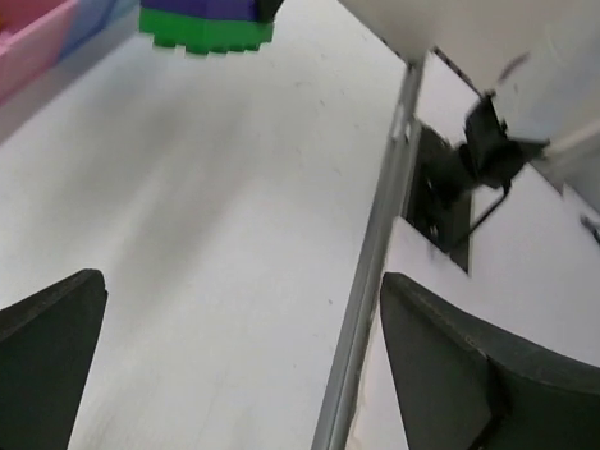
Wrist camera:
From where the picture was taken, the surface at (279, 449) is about 38.0 cm away.
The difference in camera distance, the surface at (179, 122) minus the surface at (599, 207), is -59.1 cm.
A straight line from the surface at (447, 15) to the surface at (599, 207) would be 52.2 cm long.
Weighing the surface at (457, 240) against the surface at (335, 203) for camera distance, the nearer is the surface at (335, 203).
